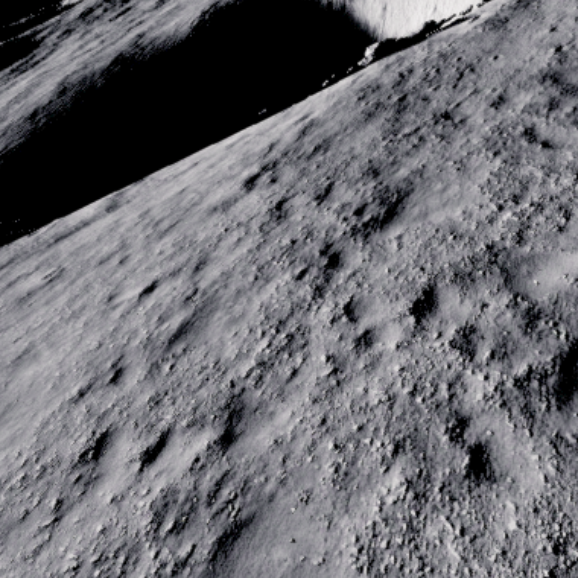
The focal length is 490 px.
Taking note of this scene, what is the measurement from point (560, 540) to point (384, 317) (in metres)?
3.23

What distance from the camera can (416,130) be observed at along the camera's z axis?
10.5m

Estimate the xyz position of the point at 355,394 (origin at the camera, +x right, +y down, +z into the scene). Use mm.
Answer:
(797, 1264, 6019)

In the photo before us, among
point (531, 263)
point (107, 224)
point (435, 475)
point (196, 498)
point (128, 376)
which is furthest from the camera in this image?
point (107, 224)

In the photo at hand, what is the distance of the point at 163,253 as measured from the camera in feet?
36.1

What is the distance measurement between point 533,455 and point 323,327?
3.15 meters

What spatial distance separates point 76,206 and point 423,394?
70.9 meters

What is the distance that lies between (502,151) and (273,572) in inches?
294

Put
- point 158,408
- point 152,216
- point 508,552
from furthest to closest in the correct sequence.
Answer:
point 152,216, point 158,408, point 508,552

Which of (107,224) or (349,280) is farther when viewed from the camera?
(107,224)

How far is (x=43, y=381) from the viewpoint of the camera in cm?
905

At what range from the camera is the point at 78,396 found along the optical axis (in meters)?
8.26

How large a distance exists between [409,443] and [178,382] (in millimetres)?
3695

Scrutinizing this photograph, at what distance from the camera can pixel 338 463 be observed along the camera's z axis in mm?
5452

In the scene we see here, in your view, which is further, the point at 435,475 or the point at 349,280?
the point at 349,280

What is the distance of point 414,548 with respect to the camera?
179 inches

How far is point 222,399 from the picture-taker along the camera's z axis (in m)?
6.86

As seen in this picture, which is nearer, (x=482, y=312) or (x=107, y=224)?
(x=482, y=312)

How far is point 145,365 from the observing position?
813 cm

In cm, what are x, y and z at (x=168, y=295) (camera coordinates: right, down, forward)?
(-237, 11, 950)

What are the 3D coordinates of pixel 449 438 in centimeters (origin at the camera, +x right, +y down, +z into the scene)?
(165, 152, 515)

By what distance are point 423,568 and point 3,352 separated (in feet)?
31.6

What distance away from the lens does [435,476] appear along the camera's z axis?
4923mm
